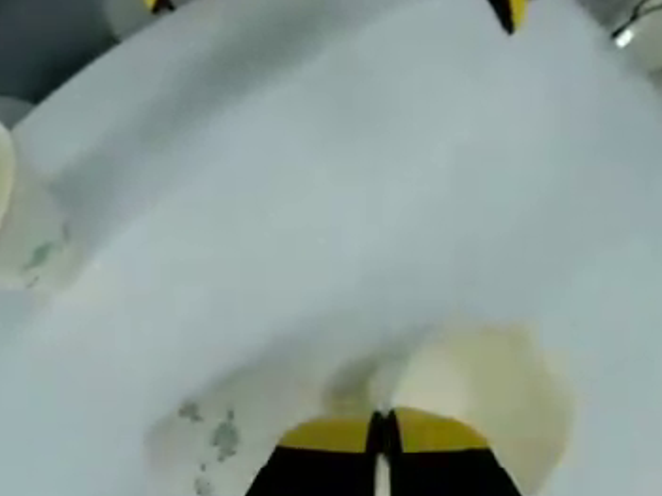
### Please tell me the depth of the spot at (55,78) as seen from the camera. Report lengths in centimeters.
24.6 centimeters.

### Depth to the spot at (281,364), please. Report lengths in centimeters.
20.7 centimeters.

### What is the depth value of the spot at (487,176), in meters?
0.251 meters.

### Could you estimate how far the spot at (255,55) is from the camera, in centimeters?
25.1 centimeters.

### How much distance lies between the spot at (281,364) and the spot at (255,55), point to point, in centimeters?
20.0 centimeters.

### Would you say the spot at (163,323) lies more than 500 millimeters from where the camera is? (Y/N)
N.

